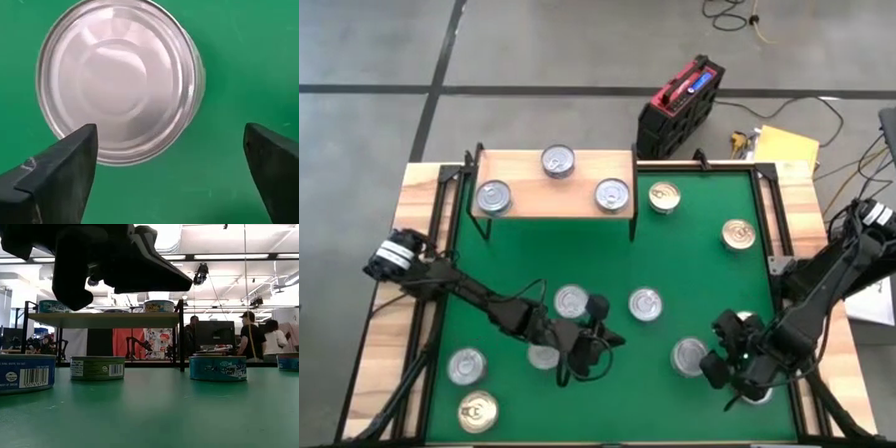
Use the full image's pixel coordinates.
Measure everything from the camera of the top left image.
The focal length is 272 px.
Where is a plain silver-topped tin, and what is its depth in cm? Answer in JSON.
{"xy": [118, 76], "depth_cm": 12.8}
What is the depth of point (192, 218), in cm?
18.8
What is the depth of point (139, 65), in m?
0.124
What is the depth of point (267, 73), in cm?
17.0
